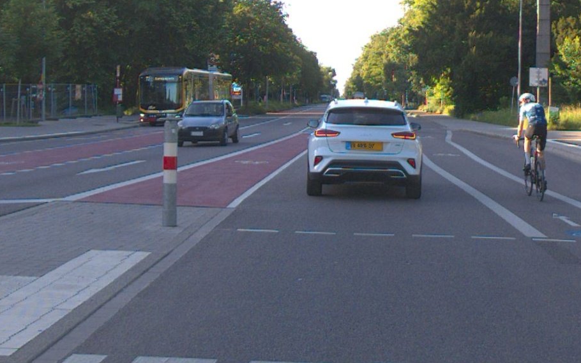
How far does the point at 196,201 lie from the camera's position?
15049 millimetres

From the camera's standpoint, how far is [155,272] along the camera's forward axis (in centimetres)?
926

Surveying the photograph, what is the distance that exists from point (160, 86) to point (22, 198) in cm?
4426

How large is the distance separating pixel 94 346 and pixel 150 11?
232 feet

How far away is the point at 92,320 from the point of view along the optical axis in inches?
288

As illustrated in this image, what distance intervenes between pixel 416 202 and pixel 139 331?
8.88 meters

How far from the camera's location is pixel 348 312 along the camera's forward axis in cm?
759

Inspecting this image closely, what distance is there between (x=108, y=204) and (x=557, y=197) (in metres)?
7.37

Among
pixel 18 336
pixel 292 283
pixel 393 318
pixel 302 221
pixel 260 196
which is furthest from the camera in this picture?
pixel 260 196

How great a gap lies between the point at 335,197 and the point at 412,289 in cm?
763

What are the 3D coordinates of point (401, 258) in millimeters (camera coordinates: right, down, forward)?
(1079, 705, 10011)

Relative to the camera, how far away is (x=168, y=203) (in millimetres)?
14859

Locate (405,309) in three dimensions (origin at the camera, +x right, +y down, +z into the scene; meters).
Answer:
(0.86, 0.90, 7.71)

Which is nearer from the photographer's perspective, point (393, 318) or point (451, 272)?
point (393, 318)

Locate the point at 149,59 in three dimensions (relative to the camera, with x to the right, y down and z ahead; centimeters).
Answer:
(-1075, -890, 7974)

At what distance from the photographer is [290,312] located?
752 cm

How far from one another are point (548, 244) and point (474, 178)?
31.5 ft

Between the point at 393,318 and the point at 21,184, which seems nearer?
the point at 393,318

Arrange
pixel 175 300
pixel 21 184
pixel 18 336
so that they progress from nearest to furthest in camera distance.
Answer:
1. pixel 18 336
2. pixel 175 300
3. pixel 21 184

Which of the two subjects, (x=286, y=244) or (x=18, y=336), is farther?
(x=286, y=244)

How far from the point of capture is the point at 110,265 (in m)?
9.52

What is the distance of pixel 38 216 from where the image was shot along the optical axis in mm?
12981

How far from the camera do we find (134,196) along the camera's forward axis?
50.5 feet
